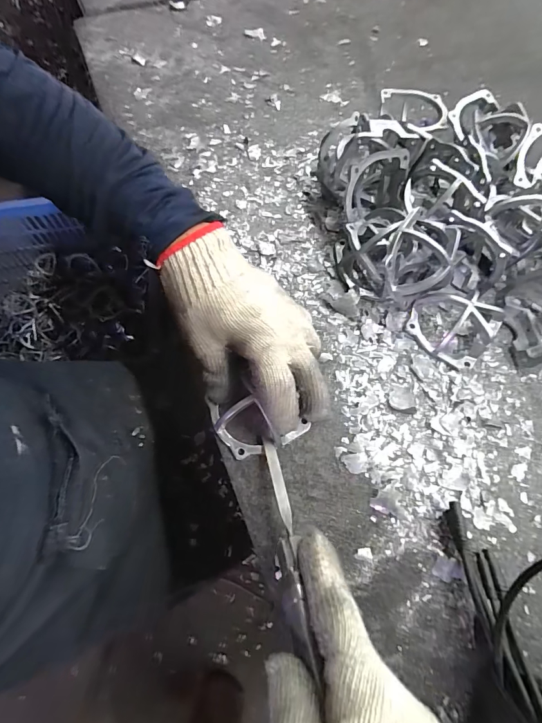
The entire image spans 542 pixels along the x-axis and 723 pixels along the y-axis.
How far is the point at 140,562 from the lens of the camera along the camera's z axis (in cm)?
43.2

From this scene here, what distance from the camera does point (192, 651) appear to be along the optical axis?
950 mm

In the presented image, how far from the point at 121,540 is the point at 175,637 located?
73.8cm

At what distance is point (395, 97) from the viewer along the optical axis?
489 millimetres

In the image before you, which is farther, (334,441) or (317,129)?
(317,129)

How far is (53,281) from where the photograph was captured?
102.5 centimetres

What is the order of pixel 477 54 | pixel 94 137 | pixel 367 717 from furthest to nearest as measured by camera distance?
pixel 477 54, pixel 94 137, pixel 367 717

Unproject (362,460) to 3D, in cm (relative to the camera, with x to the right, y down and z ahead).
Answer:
(8.0, 8.6, 33.7)

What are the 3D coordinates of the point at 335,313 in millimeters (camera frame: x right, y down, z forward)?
(68, -52, 395)

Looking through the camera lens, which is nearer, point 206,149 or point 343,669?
point 343,669

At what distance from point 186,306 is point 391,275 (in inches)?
7.84

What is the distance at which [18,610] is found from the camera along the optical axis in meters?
0.339

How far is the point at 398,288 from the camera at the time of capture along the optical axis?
1.209ft

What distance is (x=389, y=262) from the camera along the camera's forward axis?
35.5 cm

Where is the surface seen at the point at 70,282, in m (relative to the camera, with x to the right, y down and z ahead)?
(-0.553, -0.219, 1.017)

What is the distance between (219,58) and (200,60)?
0.100 feet

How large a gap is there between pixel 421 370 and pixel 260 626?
2.905 ft

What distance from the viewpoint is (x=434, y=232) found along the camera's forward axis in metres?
0.363

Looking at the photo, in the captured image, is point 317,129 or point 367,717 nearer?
point 367,717

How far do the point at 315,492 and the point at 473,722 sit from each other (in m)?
0.175

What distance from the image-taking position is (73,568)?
37.4cm

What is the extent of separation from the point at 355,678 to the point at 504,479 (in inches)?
8.83

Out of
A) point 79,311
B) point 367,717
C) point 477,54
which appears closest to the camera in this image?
point 367,717
